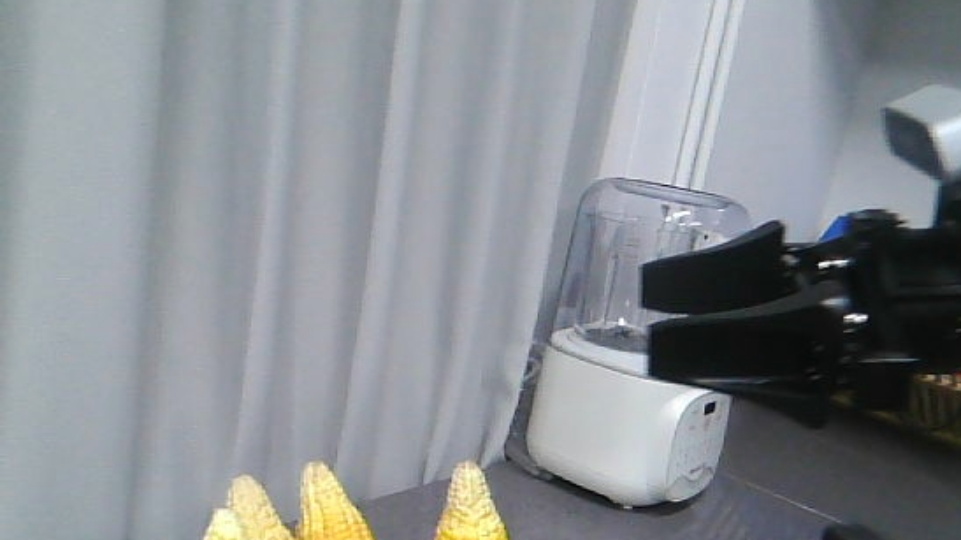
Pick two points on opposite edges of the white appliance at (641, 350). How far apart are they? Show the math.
Real size ≈ 36.1 cm
Edges: (612, 499), (674, 187)
Size in the image = sqrt((674 - 612)^2 + (499 - 187)^2) = 318 px
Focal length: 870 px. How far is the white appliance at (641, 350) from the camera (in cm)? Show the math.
Depth = focal length * real size / size in the image = 870 * 36.1 / 318 = 98.8 cm
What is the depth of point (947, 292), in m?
0.351
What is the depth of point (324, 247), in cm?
77.9
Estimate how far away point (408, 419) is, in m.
0.947
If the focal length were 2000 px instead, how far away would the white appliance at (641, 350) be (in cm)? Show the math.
Depth = focal length * real size / size in the image = 2000 * 36.1 / 318 = 227.0 cm
